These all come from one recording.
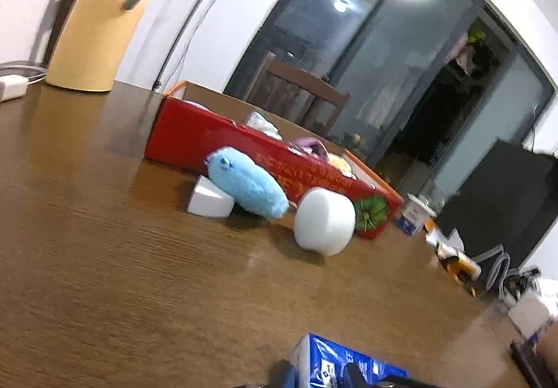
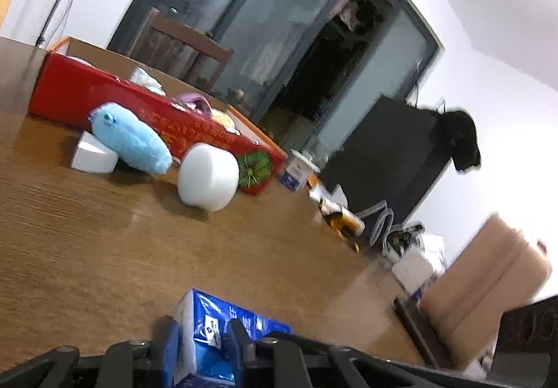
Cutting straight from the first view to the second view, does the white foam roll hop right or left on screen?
left
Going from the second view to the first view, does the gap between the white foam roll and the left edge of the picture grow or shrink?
grow
